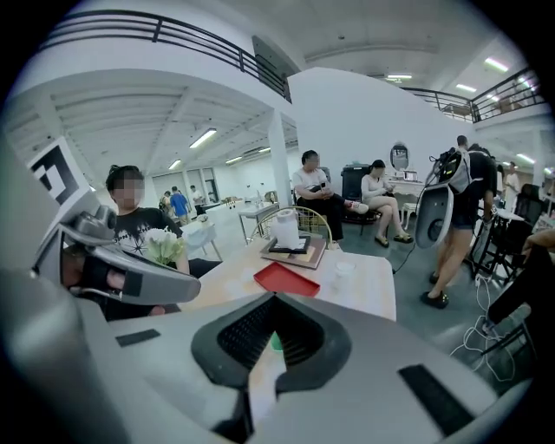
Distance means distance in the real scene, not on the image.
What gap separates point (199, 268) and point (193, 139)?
370.6 centimetres

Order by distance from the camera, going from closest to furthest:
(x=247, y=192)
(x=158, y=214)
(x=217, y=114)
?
(x=158, y=214) → (x=217, y=114) → (x=247, y=192)

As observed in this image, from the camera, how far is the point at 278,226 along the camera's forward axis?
46.7 cm

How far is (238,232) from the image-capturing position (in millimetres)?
3210

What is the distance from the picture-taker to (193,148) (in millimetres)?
3305

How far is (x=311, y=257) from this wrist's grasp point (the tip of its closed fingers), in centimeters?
35.1

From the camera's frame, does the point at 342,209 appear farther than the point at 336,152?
No

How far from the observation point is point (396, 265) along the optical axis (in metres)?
1.081

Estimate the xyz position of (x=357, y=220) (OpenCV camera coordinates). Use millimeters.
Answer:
(1426, -82, 2120)

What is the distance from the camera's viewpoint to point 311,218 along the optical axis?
1759 mm

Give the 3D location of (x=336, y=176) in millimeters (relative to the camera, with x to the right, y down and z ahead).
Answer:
(1285, -1078, 2645)

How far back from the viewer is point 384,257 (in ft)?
4.105

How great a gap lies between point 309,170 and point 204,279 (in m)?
1.765

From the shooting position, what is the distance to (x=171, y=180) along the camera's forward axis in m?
4.156

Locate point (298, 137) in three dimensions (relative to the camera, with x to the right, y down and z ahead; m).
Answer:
(0.516, -2.164, 2.842)

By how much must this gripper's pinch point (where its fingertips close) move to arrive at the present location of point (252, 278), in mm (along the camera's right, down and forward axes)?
(-78, 129, 316)

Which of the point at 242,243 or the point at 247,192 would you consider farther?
the point at 247,192

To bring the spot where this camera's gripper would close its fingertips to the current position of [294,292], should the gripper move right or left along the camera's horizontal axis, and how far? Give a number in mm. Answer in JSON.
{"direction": "right", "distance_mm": 53}

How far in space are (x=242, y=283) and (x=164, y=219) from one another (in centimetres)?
68.3

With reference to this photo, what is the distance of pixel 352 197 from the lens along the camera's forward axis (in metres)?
2.141

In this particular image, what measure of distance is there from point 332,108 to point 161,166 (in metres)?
5.443

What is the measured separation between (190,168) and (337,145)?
532.0cm

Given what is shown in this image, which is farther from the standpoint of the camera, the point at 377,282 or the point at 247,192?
the point at 247,192

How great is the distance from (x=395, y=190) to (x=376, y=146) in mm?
1110

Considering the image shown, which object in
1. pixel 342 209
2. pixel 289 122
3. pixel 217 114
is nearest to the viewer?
pixel 342 209

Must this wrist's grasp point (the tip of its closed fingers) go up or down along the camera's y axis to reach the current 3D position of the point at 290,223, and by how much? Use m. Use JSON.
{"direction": "up", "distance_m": 0.060}

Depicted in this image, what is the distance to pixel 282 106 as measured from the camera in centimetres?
226.8
